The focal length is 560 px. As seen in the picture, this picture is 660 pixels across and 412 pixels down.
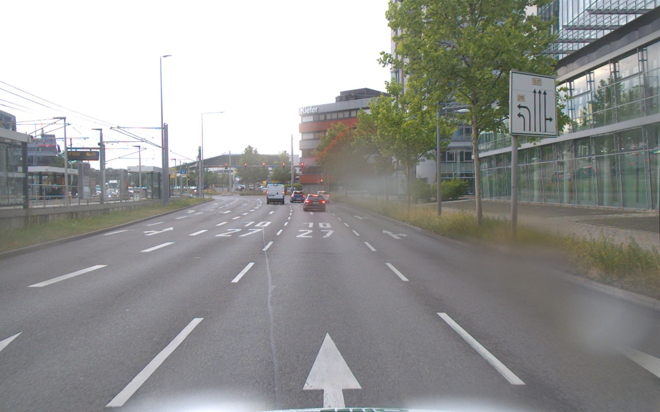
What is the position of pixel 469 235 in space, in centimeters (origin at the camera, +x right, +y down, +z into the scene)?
(455, 106, 1886)

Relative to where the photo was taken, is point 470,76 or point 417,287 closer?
point 417,287

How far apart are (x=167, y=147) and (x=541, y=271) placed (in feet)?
143

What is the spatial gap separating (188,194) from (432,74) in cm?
5809

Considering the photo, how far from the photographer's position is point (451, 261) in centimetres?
1401

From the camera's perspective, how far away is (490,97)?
18.5 meters

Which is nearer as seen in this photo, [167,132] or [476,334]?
[476,334]

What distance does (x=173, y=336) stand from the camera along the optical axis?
244 inches

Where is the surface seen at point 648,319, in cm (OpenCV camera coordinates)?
(410, 146, 725)

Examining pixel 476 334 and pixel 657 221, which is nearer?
pixel 476 334

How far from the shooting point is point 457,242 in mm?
19329

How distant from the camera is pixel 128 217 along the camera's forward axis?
30788mm

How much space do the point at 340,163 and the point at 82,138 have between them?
114ft

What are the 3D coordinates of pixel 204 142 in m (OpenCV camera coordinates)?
(-17.67, -7.72, 74.77)

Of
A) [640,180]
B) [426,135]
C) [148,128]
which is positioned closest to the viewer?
[640,180]

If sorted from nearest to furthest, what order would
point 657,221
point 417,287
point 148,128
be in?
point 417,287 → point 657,221 → point 148,128

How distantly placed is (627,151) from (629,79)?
3.51 metres

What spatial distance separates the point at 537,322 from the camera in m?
7.07

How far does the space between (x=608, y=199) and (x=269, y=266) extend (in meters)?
25.9

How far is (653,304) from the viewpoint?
8056mm

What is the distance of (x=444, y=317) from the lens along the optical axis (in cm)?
734

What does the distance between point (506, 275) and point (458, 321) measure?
4.75 meters

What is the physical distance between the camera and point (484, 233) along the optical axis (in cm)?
1851
